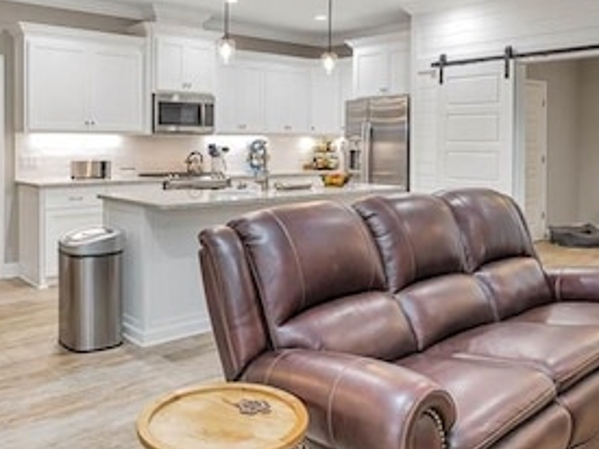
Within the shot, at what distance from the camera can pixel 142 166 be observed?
679 cm

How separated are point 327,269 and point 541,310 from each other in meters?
1.28

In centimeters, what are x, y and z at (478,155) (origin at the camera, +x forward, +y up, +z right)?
(588, 67, 169)

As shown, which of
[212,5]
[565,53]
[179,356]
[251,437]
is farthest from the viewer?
[212,5]

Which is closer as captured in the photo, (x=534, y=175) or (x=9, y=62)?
(x=9, y=62)

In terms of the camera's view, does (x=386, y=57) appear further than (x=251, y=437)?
Yes

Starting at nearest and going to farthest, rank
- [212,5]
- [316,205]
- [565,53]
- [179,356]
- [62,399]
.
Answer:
[316,205]
[62,399]
[179,356]
[565,53]
[212,5]

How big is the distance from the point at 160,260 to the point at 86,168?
2.56 m

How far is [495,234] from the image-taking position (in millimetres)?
3184

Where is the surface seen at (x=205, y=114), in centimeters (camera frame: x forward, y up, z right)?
(678, 125, -106)

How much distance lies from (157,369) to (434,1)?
14.5 ft

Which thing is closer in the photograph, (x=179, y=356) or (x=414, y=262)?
(x=414, y=262)

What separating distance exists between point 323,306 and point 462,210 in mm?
1158

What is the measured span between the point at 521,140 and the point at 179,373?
378 cm

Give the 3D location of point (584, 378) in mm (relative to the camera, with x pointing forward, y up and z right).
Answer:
(2335, -536, 1019)

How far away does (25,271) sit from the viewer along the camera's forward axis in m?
5.81

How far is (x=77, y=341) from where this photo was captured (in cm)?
388

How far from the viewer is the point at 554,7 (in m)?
5.22

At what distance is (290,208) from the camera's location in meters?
2.44

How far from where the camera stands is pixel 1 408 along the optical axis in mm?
3123

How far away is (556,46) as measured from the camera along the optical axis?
5.24 metres

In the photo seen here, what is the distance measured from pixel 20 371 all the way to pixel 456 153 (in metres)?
4.28

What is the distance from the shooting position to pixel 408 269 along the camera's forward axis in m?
2.65
